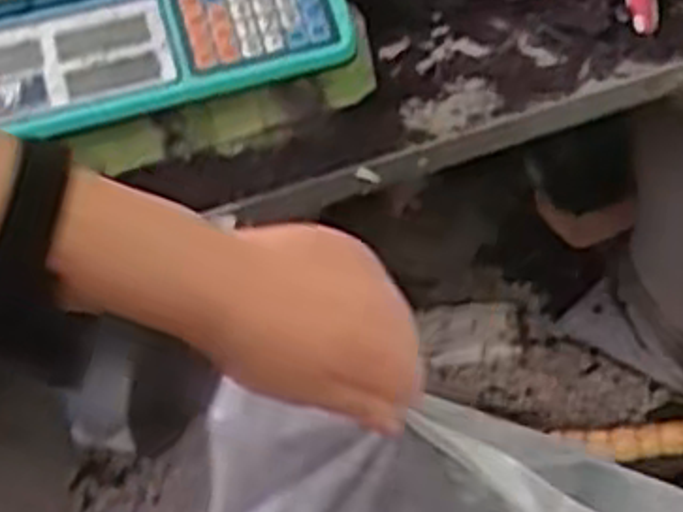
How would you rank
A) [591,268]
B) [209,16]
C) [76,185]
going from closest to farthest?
[76,185] → [209,16] → [591,268]

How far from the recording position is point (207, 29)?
968 mm

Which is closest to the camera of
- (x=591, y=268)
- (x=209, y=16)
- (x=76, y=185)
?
(x=76, y=185)

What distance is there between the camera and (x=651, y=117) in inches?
60.50

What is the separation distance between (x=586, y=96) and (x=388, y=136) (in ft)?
0.599

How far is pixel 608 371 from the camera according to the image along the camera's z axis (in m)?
1.636

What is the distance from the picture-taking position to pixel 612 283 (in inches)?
65.77

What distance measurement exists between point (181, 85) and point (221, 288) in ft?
1.624

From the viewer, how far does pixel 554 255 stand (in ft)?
5.727

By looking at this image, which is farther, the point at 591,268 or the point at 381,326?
the point at 591,268

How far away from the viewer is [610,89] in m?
1.056

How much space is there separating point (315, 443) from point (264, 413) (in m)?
0.028

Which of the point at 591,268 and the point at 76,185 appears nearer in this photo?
the point at 76,185

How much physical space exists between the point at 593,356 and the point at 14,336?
122.9 cm

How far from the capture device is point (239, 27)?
3.175 ft

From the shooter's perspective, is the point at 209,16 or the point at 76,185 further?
the point at 209,16

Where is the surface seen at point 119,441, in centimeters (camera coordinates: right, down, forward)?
(-27.3, 23.1, 161.0)

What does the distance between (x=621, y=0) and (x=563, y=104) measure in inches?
5.71

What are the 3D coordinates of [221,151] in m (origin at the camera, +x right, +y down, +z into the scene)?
(-0.103, -0.092, 1.090)

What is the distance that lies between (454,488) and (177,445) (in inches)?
47.43

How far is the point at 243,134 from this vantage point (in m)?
1.084

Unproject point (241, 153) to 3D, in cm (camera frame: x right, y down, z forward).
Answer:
(-8.5, -9.0, 108.6)

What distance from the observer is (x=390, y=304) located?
1.696 ft
